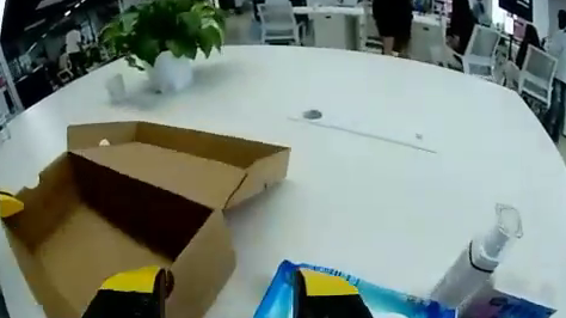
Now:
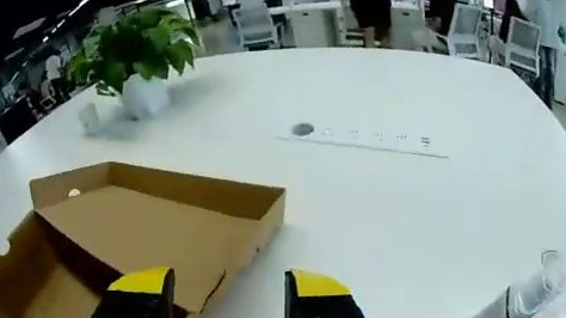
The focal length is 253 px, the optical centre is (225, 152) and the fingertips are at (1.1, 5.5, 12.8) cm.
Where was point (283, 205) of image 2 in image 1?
[287, 162]
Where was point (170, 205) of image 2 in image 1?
[192, 159]
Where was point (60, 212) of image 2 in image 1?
[92, 156]
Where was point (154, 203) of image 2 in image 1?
[178, 157]
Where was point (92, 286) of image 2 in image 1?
[112, 221]
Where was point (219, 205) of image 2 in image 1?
[232, 158]
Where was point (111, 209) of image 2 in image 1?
[140, 158]
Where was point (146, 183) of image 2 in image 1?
[170, 140]
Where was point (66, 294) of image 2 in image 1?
[83, 230]
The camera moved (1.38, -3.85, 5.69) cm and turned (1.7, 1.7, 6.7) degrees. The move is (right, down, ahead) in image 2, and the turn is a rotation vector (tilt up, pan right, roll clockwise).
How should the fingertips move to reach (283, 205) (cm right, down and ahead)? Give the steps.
Same point in image 1: (287, 162)
Lens distortion: small
With the camera's turn undone = (287, 162) rotated by (-1.7, -1.7, -6.7) degrees = (280, 163)
Shift in y = 163 - 205 = -42 px
Pixels from centre = 163 - 152 = 11 px
Depth = (focal length * move down - pixels from centre * move ahead) / shift = (253 * (-3.85) - 11 * 5.69) / (-42) = (-974.05 - 62.59) / (-42) = -1036.64 / (-42) = 24.7 cm
Right of the camera: about 5.8 cm
Down from the camera: about 5.4 cm
Offset = (right, down, depth) - fingertips = (5.8, 5.4, 24.7) - (1.1, 5.5, 12.8) = (4.7, -0.1, 11.9) cm
If I closed now, would that point be between the fingertips? no
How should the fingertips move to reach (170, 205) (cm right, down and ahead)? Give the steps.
Same point in image 1: (192, 159)
Lens distortion: small
With the camera's turn undone = (192, 159) rotated by (-1.7, -1.7, -6.7) degrees = (186, 171)
Shift in y = 171 - 205 = -34 px
Pixels from centre = 171 - 152 = 19 px
Depth = (focal length * move down - pixels from centre * move ahead) / shift = (253 * (-3.85) - 19 * 5.69) / (-34) = (-974.05 - 108.11) / (-34) = -1082.16 / (-34) = 31.8 cm
Right of the camera: about -7.2 cm
Down from the camera: about 6.8 cm
Offset = (right, down, depth) - fingertips = (-7.2, 6.8, 31.8) - (1.1, 5.5, 12.8) = (-8.3, 1.3, 19.0) cm
If I closed now, would that point be between the fingertips? no
